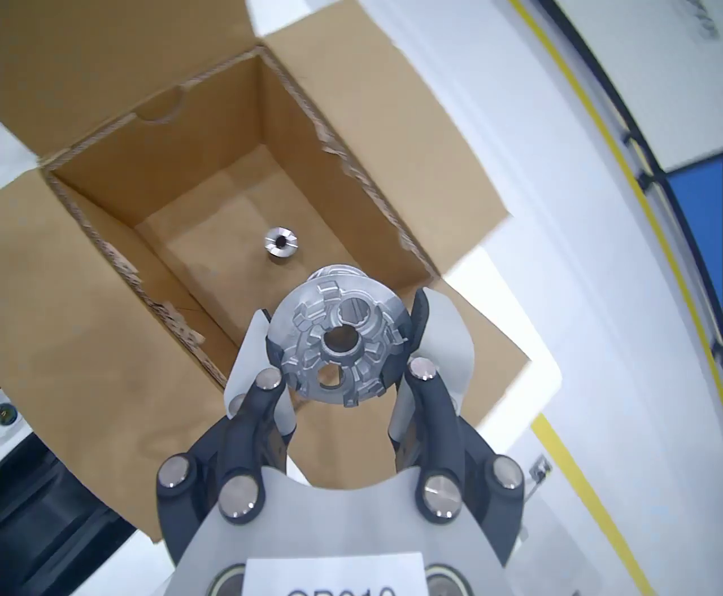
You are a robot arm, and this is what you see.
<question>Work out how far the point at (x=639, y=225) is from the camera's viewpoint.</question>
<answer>157.1 cm</answer>
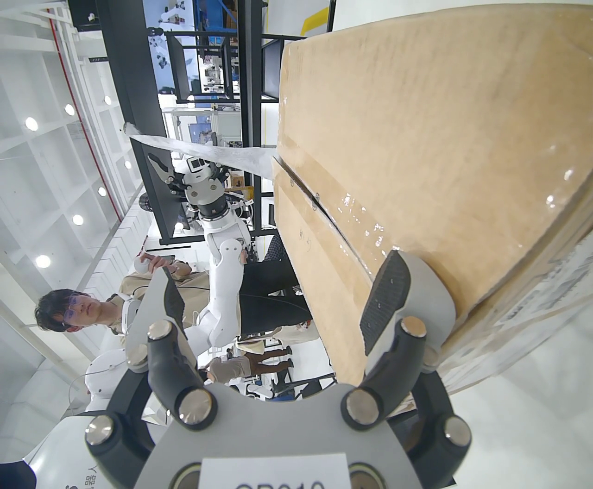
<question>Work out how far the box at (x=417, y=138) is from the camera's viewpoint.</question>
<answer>8.3 cm</answer>
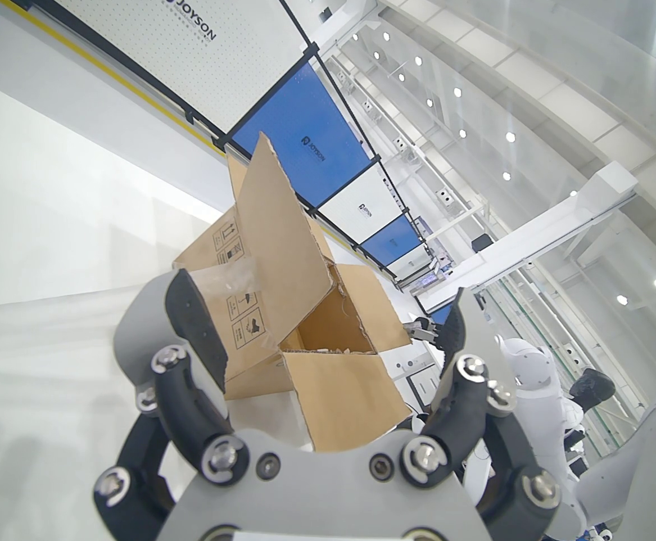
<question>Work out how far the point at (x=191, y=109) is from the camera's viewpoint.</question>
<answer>213.1 cm</answer>
